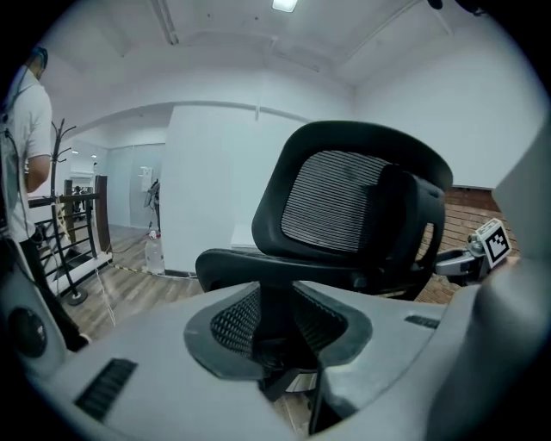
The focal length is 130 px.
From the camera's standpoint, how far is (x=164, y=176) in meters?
1.129

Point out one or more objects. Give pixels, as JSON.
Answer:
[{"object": "armrest", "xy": [420, 226]}]

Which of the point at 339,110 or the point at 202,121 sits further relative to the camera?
the point at 339,110

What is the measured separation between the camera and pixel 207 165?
123.6cm

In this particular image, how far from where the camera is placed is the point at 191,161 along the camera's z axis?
118.2 cm

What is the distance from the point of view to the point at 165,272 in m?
1.302

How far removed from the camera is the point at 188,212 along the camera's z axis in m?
1.277

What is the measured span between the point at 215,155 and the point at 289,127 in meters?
0.912

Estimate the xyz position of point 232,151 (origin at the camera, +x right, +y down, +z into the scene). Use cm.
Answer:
(-48.6, -73.1, 127.2)

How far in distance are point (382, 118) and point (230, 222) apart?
229.1 cm

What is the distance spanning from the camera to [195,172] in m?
1.218

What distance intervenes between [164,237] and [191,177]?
780mm

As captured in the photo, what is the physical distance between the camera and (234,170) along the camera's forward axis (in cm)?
132.1

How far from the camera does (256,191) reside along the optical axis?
1428 millimetres

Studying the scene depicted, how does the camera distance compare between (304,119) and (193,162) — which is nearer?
(193,162)

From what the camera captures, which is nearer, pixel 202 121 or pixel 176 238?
pixel 202 121

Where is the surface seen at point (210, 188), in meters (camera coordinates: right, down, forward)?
(-0.728, -0.330, 1.294)

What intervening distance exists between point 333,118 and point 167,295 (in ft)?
9.739
